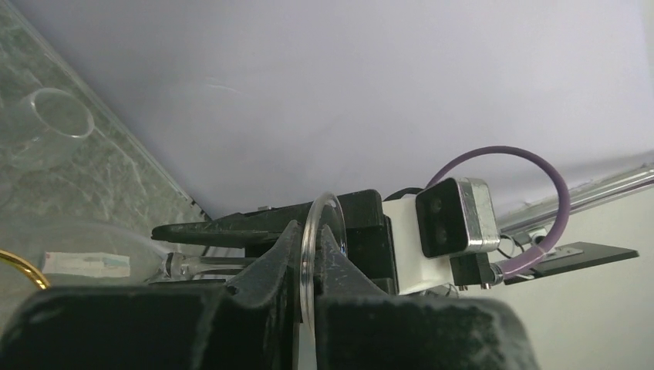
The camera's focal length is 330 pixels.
Q1. Which has more distance from the camera: pixel (254, 276) or pixel (172, 157)?
[A] pixel (172, 157)
[B] pixel (254, 276)
A1. A

Q2. I'm checking: pixel (335, 267) further than 50 mm from the camera?
[A] No
[B] Yes
A2. B

Q3. Pixel (595, 246) — depth?
[A] 648 mm
[B] 195 mm
[C] 107 mm
[D] 356 mm
A3. A

